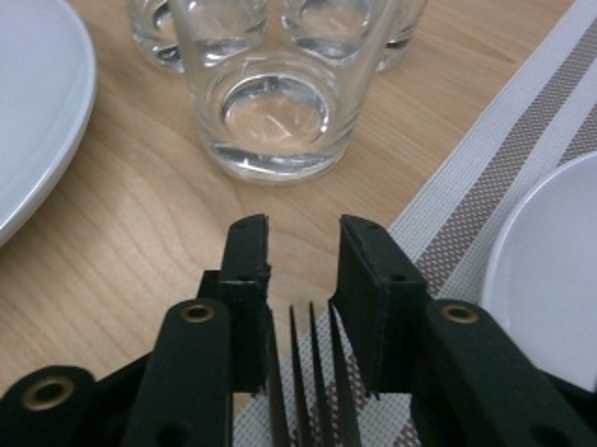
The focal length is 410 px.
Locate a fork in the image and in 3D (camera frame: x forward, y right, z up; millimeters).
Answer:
(321, 397), at (92, 5, -39)

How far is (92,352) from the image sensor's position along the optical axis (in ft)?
0.379

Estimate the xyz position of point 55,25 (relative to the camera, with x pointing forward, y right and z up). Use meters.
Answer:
(0.163, -0.103, 0.084)

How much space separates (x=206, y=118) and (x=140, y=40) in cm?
6.5

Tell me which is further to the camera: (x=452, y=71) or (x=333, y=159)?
(x=452, y=71)

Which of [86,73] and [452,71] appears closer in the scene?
[86,73]

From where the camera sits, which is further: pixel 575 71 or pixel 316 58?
pixel 575 71

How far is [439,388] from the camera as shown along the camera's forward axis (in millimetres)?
68

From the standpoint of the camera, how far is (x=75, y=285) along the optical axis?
12.6 centimetres

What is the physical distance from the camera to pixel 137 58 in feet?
0.619

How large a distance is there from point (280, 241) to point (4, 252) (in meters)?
0.094

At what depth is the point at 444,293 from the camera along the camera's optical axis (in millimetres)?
138

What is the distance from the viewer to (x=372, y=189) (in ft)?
0.522

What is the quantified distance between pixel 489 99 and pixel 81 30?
0.181 m

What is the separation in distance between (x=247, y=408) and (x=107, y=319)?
0.188 ft

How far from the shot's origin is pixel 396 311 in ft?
0.245

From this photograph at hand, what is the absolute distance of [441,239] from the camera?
0.149 metres

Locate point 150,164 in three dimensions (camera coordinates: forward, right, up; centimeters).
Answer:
(15.5, -5.8, 2.3)
